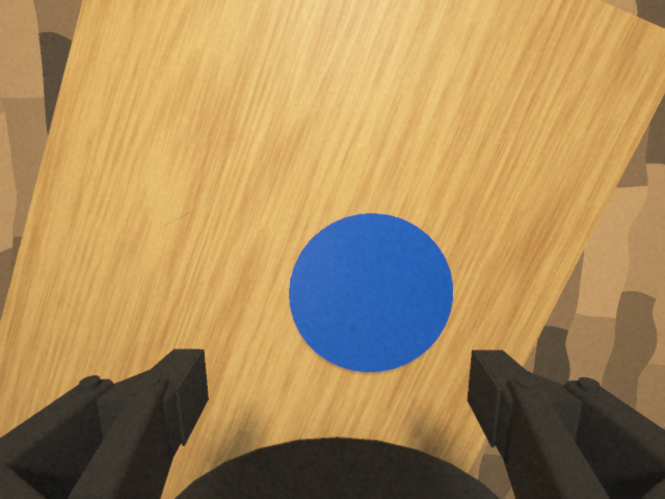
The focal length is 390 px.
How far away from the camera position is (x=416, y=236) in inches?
9.07

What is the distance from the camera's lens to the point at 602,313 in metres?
0.24

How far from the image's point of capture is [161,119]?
0.23m

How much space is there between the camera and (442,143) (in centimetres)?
22.5

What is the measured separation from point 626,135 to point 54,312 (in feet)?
1.18

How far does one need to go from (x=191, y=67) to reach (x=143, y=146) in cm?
5.3

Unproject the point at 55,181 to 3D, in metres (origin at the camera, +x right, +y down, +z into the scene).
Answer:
(-0.164, -0.040, 0.232)

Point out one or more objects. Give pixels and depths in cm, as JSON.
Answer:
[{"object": "coaster", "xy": [371, 292], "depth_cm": 23.7}]

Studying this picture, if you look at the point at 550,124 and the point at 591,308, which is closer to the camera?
the point at 550,124

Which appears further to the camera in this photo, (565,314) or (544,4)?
(565,314)

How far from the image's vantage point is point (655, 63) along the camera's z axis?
0.708 feet

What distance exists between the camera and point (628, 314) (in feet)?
0.80

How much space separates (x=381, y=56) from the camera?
0.713 feet

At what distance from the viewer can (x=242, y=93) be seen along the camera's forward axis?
22.2 cm

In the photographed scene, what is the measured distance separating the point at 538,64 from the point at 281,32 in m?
0.14

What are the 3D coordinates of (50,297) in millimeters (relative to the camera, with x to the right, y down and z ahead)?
(-176, 30, 244)

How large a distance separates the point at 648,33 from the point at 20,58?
350 mm
